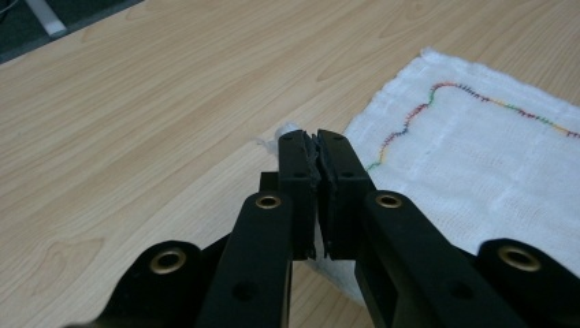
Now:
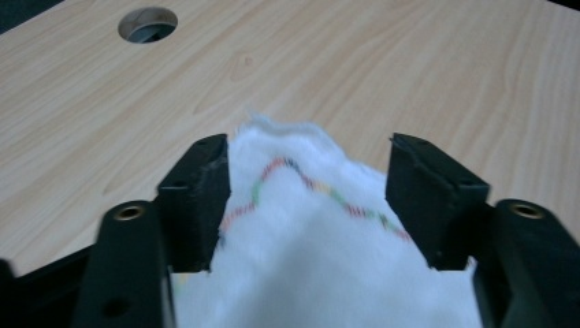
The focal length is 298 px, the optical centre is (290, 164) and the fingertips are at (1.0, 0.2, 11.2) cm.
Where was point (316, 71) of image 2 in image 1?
[480, 21]
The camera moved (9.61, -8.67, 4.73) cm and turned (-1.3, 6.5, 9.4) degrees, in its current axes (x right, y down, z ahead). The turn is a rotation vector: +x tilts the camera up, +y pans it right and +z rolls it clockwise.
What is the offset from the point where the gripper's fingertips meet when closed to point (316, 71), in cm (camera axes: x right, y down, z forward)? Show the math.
In image 1: (480, 21)
Lens distortion: small
Without the rotation = (480, 21) rotated by (1.3, -6.5, -9.4) degrees = (413, -4)
Parallax in x = 413 − 316 = 97 px
Pixels from centre = 413 − 290 = 123 px
Depth = (focal length × move right − pixels from centre × move ahead) ÷ parallax = (298 × 9.61 − 123 × 4.73) ÷ 97 = (2863.78 − 581.79) ÷ 97 = 2281.99 ÷ 97 = 23.5 cm
Right of the camera = (x − centre x) × depth ÷ focal length = (316 − 290) × 23.5 ÷ 298 = 2.1 cm
Down from the camera = (y − centre y) × depth ÷ focal length = (71 − 164) × 23.5 ÷ 298 = -7.3 cm
Offset = (right, down, depth) − fingertips = (2.1, -7.3, 23.5) − (1.0, 0.2, 11.2) = (1.1, -7.5, 12.3) cm
Would the fingertips close on that exact spot? no
